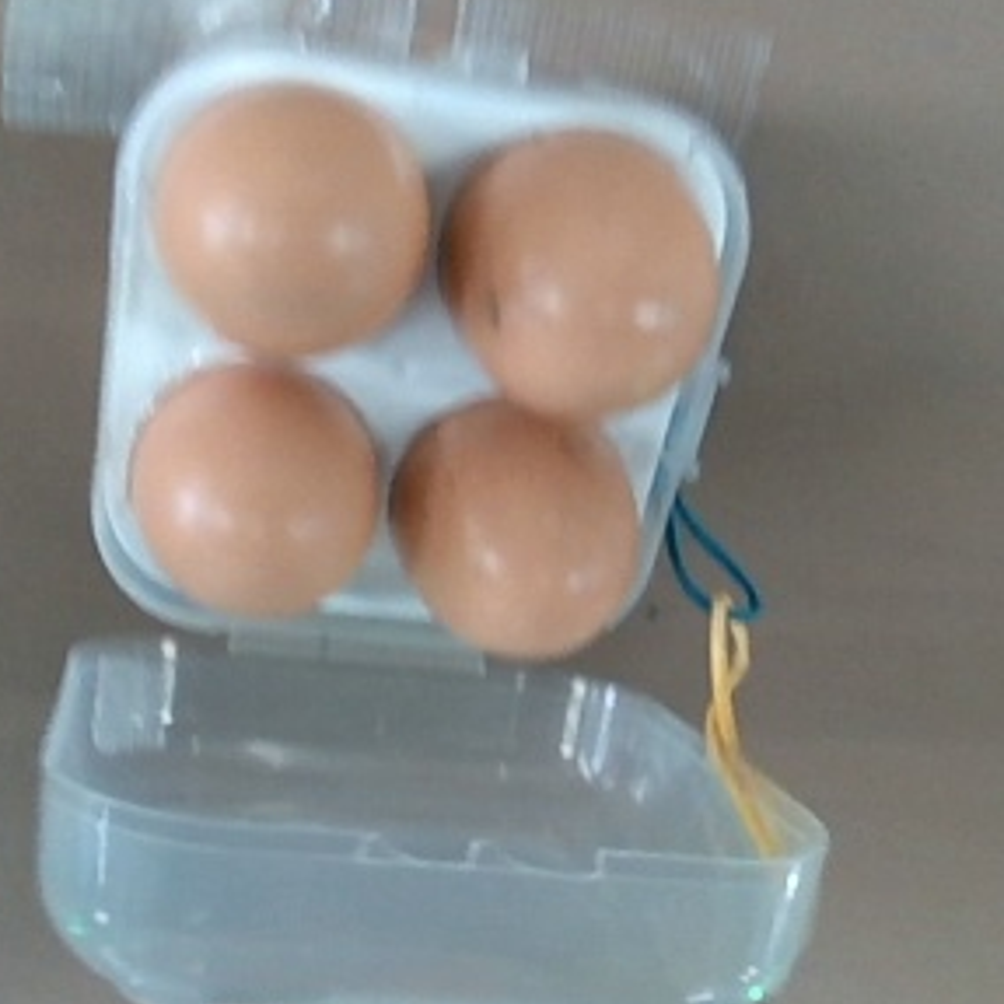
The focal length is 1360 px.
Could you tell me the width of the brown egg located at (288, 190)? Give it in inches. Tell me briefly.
The brown egg located at (288, 190) measures 1.6 in across.
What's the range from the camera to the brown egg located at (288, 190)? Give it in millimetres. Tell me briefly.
The distance between the lens and the brown egg located at (288, 190) is 194 mm.
